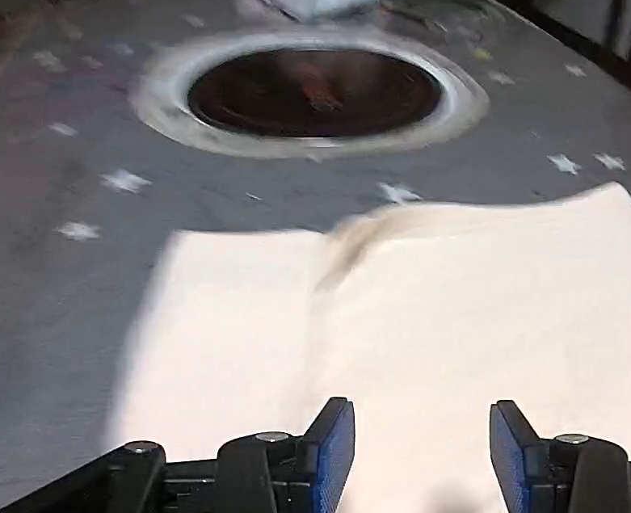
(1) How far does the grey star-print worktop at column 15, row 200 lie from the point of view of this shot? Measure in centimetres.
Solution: 37 cm.
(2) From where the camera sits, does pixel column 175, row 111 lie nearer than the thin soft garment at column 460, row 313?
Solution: Nope.
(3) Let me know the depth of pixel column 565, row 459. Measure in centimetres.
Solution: 10 cm.
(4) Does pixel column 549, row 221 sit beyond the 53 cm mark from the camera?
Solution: Nope.
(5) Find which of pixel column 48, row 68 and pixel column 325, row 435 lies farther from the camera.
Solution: Pixel column 48, row 68.
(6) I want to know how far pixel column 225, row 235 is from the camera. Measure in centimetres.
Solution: 33 cm.
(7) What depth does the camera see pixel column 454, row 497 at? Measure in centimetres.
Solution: 20 cm.
